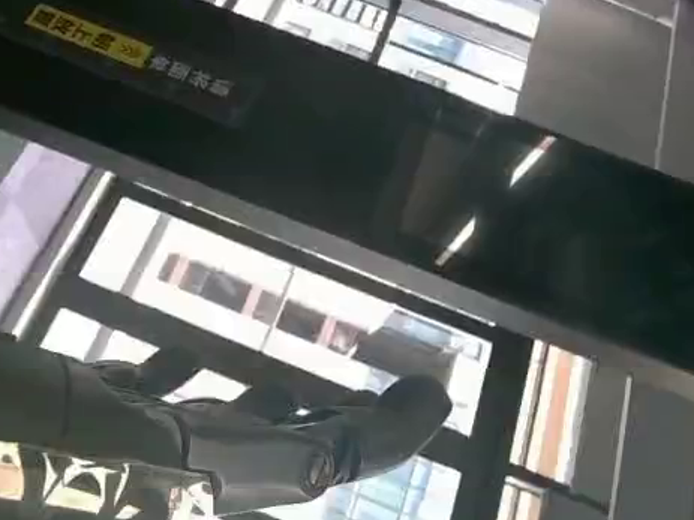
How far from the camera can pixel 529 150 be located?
18.15 inches

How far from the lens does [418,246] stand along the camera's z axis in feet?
1.41

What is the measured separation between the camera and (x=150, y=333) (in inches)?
109.74

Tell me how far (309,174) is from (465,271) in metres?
0.12

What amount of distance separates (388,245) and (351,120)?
9.2 cm

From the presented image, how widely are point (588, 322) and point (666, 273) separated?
0.06 metres

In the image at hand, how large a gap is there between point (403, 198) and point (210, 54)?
0.562ft

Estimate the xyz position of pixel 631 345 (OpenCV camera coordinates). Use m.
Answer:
(0.179, 0.053, 0.434)

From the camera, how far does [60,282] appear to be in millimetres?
2832

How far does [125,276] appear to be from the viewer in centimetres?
286.5

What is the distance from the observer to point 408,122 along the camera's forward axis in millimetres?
454

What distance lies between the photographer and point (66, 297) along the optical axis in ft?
9.24

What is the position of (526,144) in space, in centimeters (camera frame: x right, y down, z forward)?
(12.3, -8.1, 46.2)

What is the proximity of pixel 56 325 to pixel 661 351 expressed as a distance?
278.1cm

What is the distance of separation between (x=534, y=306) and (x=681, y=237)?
0.11m

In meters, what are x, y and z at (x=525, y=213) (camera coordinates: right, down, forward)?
(0.117, -0.032, 0.446)

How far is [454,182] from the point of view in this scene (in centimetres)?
44.5

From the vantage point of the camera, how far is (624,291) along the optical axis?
443 mm
